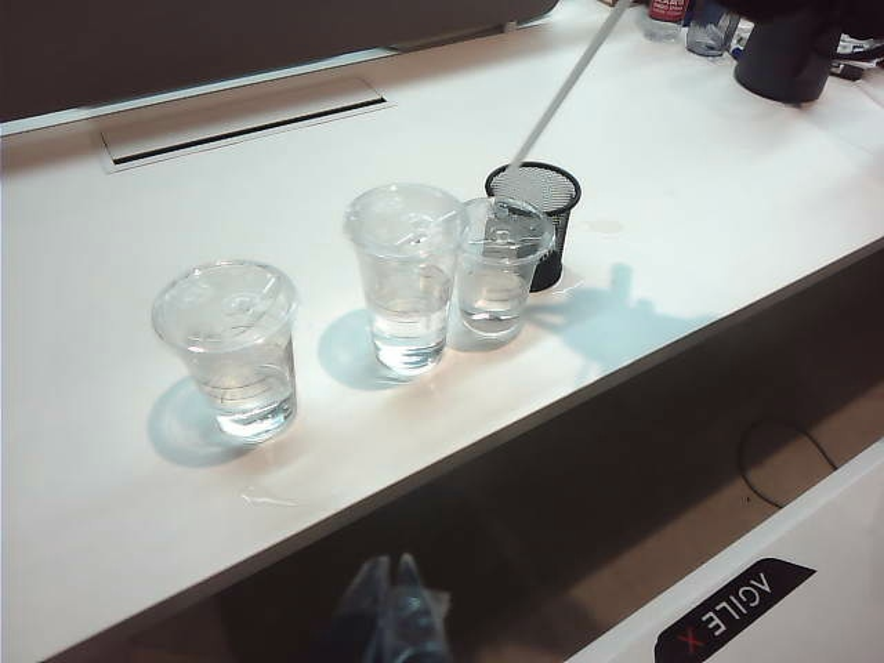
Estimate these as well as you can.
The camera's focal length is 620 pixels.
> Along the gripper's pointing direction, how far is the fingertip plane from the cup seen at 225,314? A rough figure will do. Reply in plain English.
In the gripper's forward direction, the gap from the tips to the cup seen at 225,314 measures 32 cm.
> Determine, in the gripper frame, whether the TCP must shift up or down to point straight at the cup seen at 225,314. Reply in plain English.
In the tool frame, pointing straight at the cup seen at 225,314 requires the gripper to move down.
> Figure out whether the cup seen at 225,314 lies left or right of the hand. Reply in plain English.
With the gripper as reference, the cup seen at 225,314 sits to the left.
